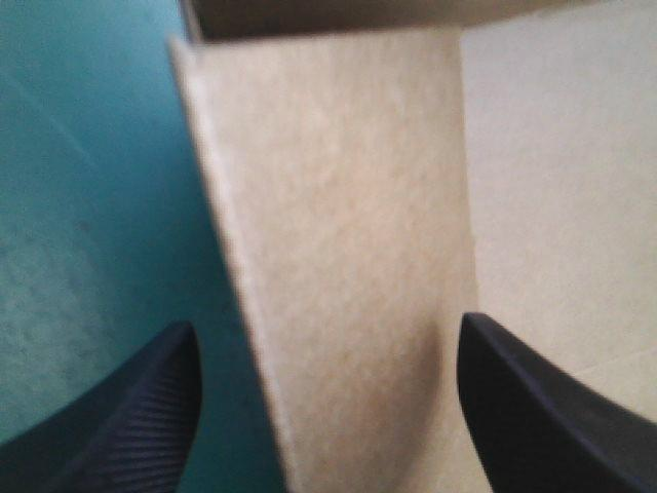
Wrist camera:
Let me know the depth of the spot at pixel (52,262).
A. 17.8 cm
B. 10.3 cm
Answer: A. 17.8 cm
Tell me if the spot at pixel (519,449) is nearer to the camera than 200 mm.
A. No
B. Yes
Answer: B. Yes
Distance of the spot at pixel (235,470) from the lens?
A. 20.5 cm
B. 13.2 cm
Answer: A. 20.5 cm
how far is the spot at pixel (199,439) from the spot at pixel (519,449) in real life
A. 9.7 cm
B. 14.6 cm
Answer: B. 14.6 cm
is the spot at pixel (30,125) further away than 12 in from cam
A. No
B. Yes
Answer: A. No
